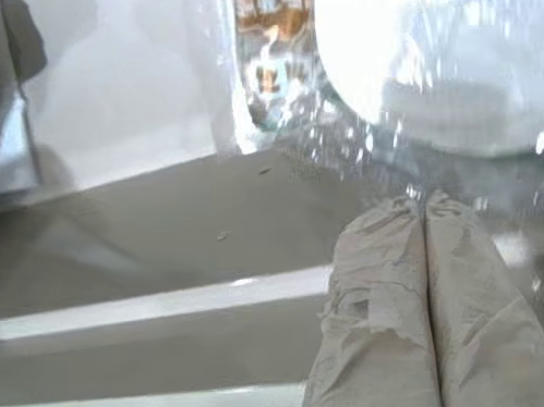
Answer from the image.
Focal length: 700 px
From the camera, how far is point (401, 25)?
0.239 meters
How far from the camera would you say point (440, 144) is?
0.251 meters
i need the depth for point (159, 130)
0.495 meters
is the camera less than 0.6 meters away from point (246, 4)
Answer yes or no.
yes
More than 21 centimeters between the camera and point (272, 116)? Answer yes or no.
yes
